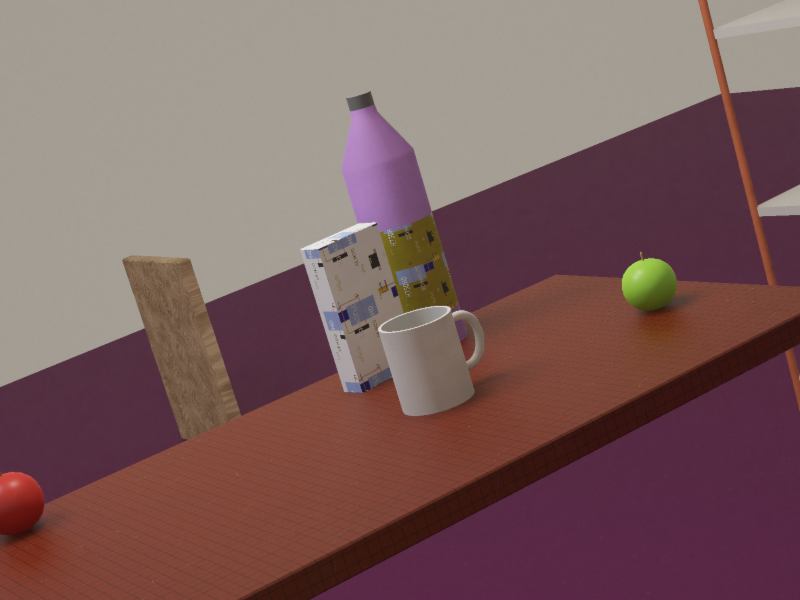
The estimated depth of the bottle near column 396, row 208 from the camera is 6.3 feet.
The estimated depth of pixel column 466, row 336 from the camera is 6.5 feet.
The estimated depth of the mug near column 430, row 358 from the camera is 5.6 feet.
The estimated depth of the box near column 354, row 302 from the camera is 6.1 feet.
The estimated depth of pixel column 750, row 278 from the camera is 15.2 feet.
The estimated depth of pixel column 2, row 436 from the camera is 17.7 feet.
